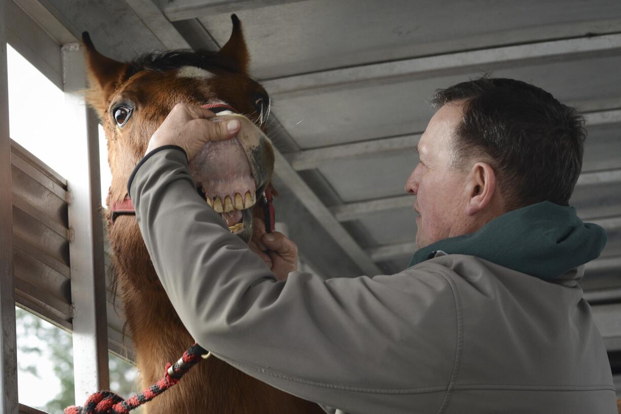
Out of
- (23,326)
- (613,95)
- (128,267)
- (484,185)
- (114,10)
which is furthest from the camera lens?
(23,326)

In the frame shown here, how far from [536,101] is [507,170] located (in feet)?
0.74

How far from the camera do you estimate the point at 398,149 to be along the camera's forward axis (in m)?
4.70

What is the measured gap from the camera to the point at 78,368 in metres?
3.29

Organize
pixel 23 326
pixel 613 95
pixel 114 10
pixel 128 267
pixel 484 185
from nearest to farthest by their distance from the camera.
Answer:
pixel 484 185
pixel 128 267
pixel 114 10
pixel 613 95
pixel 23 326

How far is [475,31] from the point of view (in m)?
3.88

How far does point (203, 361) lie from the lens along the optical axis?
2559 mm

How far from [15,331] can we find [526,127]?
1.62m

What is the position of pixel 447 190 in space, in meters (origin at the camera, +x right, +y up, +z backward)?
(0.40, 0.05, -2.24)

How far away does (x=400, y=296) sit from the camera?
1.78 meters

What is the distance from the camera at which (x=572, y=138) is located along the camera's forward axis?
219cm

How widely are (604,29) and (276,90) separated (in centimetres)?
167

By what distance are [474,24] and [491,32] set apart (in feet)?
0.43

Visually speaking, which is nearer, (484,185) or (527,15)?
(484,185)

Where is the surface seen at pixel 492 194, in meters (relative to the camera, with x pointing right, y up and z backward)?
(0.50, 0.03, -2.11)

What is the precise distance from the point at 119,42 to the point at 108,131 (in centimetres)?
88

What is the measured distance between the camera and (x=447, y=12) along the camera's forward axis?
3744mm

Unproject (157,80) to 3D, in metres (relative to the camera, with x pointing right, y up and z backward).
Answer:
(-0.56, 0.47, -2.83)

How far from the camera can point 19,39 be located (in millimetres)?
3252

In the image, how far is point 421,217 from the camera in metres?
2.37

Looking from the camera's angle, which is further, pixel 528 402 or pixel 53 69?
pixel 53 69

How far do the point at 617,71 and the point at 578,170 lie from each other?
2.21m

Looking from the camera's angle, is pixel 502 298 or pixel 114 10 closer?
pixel 502 298
